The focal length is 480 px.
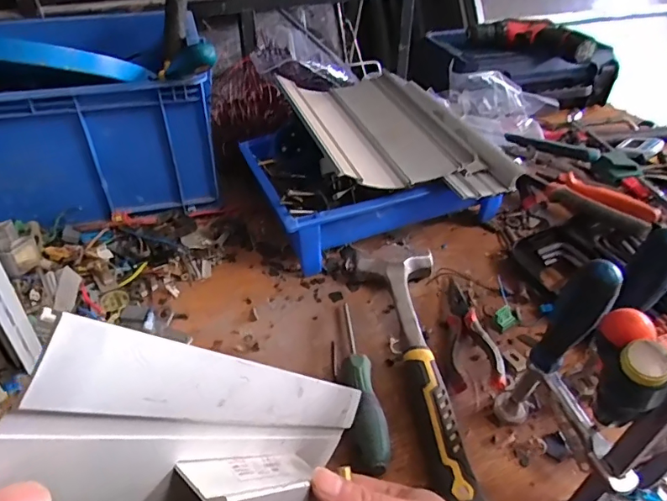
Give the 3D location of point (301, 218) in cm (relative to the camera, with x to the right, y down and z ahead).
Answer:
(-3.6, -3.5, 53.9)

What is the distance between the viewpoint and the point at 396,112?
63.8cm

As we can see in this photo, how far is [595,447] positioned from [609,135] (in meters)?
0.670

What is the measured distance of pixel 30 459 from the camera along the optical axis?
0.458ft

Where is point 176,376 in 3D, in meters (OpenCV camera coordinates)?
(-0.058, 0.046, 0.178)

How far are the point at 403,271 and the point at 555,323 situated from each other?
0.681 ft

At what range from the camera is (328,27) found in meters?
1.228

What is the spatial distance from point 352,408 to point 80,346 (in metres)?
0.230

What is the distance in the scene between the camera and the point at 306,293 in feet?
1.850

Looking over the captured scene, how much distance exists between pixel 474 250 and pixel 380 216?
12.8 centimetres

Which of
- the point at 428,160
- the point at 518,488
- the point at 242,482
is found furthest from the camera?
the point at 428,160

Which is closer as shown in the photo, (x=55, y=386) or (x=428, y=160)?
(x=55, y=386)

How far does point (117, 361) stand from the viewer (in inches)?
6.00

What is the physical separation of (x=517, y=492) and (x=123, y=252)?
19.27 inches

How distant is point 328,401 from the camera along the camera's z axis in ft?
1.002

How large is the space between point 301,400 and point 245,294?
0.994 ft

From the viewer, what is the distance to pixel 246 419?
0.227 metres

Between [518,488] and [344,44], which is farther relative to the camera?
[344,44]

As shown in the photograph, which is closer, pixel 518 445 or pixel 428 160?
pixel 518 445

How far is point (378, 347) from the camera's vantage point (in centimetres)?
50.2

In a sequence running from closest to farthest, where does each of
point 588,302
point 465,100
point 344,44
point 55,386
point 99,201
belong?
point 55,386, point 588,302, point 99,201, point 465,100, point 344,44

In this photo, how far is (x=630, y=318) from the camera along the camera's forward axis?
286 millimetres

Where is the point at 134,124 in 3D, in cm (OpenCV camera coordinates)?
(-23.9, -15.1, 58.1)
